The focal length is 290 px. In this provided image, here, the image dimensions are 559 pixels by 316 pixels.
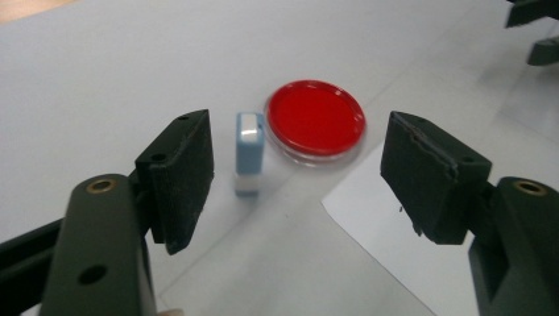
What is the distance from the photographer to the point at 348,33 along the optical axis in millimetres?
318

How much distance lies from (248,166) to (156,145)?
0.079m

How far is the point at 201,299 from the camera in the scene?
0.150 m

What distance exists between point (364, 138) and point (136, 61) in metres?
0.210

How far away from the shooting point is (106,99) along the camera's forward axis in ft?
0.735

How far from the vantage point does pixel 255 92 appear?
24.7 centimetres

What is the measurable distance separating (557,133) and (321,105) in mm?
220

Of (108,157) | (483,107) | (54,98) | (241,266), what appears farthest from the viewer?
(483,107)

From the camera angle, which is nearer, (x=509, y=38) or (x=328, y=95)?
(x=328, y=95)

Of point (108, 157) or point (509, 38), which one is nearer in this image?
point (108, 157)

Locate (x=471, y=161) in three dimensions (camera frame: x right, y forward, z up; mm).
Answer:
(52, 76, -1)

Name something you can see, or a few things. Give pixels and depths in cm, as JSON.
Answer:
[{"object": "stamp", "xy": [251, 152], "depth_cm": 14.9}]

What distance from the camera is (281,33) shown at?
0.997 ft

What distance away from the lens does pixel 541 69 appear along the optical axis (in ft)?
1.030

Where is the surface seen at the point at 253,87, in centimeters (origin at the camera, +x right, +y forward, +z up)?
(-2.1, 25.0, 6.1)

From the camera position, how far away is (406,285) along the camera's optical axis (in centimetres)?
16.5

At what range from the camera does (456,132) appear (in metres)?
0.244

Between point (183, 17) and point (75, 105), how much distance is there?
149 mm
